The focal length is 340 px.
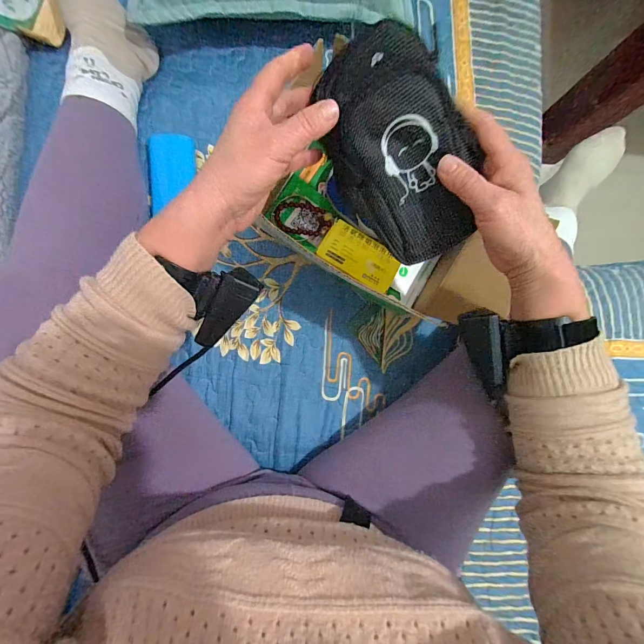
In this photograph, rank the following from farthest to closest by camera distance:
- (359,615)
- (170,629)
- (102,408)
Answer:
(102,408), (359,615), (170,629)

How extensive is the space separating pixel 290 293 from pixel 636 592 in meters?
0.408

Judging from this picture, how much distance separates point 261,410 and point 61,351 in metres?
0.273

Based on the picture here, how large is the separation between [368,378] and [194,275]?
29.3 centimetres

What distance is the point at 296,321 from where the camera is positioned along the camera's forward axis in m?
0.470

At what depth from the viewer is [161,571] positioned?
20.2 cm

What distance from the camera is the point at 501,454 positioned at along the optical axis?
0.328 metres

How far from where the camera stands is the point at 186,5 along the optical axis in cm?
41.2

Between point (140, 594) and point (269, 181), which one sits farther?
point (269, 181)

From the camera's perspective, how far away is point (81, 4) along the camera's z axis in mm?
391

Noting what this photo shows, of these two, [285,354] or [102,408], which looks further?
[285,354]

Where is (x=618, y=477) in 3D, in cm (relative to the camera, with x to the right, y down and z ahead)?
(23.0, 12.1, 26.0)

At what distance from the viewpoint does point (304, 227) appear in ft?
1.536

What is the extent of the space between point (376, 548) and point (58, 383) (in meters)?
0.255

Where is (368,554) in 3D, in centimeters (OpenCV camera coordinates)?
(3.3, 16.8, 24.2)

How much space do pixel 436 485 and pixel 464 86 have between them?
56.3cm

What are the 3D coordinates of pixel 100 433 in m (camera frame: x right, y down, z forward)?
(-0.161, 0.081, 0.243)

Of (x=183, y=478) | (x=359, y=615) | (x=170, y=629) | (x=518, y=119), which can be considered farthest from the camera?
(x=518, y=119)

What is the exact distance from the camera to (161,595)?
0.620 ft

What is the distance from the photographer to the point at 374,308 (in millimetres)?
483

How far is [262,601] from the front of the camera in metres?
0.205

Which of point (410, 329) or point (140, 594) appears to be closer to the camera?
point (140, 594)

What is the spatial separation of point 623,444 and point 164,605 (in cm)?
33.9
